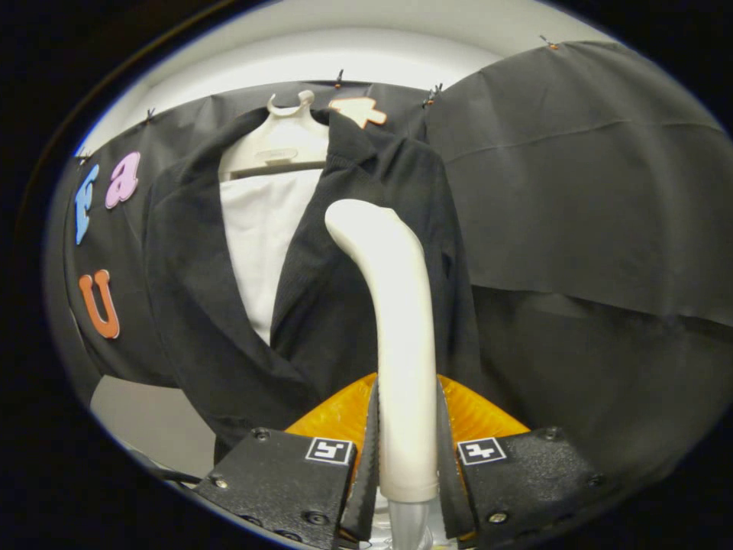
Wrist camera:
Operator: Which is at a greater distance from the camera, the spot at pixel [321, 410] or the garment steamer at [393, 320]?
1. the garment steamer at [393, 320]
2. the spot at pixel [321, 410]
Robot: 1
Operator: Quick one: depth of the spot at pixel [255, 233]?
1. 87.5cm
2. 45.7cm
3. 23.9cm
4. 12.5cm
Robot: 3
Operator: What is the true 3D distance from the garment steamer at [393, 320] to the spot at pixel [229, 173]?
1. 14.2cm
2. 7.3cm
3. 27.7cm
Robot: 3
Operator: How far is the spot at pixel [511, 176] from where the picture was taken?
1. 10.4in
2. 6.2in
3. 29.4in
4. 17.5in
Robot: 4
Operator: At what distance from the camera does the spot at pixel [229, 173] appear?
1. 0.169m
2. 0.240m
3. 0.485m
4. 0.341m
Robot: 2
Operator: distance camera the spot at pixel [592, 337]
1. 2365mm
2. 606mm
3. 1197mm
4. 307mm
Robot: 4
